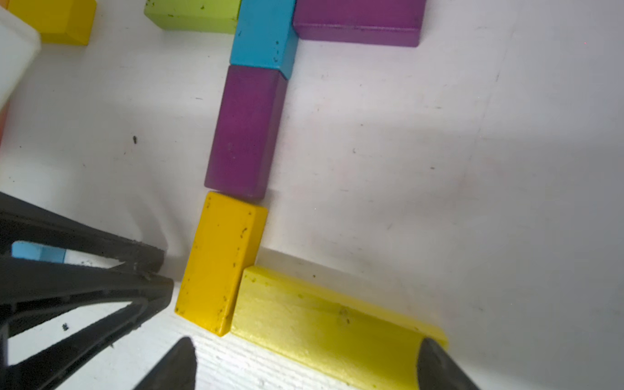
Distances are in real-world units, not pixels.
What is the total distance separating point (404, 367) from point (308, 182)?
0.083m

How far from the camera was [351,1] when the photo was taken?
13.7 cm

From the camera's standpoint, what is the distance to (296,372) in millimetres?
150

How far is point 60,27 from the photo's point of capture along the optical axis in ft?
0.586

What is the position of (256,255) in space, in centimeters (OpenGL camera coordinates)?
(-2.9, -2.8, -15.7)

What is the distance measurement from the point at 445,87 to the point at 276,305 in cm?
11.9

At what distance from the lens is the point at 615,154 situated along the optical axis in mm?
124

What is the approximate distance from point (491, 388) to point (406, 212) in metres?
0.073

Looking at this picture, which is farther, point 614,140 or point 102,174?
point 102,174

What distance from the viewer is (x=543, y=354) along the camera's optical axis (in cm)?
12.7

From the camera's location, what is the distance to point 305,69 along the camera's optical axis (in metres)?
0.156

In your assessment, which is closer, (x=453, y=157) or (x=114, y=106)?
(x=453, y=157)

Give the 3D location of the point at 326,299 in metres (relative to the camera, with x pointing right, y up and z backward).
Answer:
(0.006, -0.042, -0.136)

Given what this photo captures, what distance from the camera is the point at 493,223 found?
132 mm

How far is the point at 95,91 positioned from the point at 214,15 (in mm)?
98

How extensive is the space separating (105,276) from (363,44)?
153mm

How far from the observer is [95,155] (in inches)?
7.25

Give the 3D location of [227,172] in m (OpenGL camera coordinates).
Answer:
(-0.042, 0.010, -0.148)

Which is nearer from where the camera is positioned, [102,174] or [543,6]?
[543,6]

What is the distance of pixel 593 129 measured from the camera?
0.126 meters

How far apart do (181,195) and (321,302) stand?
95mm
